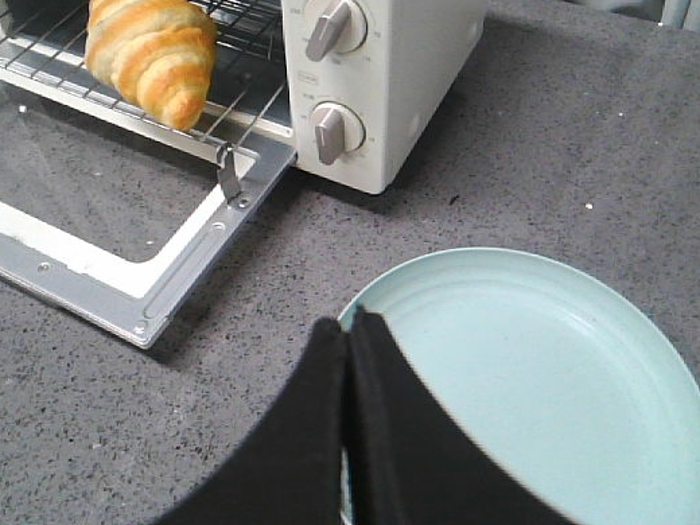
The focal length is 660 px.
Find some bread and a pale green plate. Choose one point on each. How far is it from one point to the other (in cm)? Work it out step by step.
Bread: pixel (152, 49), depth ≈ 39.5 cm
Pale green plate: pixel (552, 391), depth ≈ 35.9 cm
Difference in the image plane ≈ 29.8 cm
Depth difference = 39.5 - 35.9 = 3.6 cm
Straight-line distance = sqrt(difference in the image plane^2 + depth difference^2) = sqrt(29.8^2 + 3.6^2) = 30.0 cm
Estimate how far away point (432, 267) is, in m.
0.398
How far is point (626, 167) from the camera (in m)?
0.487
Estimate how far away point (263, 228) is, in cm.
44.5
